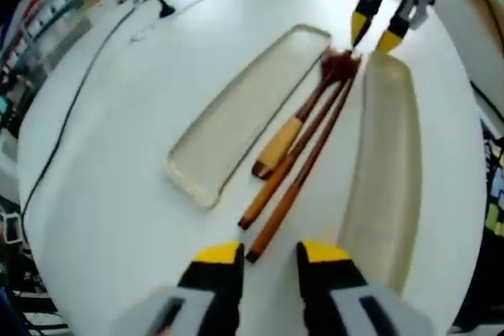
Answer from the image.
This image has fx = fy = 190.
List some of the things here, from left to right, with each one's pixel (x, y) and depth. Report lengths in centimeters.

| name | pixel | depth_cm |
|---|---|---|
| beige rectangular tray | [202, 161] | 14.5 |
| wooden chopstick | [266, 235] | 11.9 |
| beige rectangular tray | [379, 230] | 12.2 |

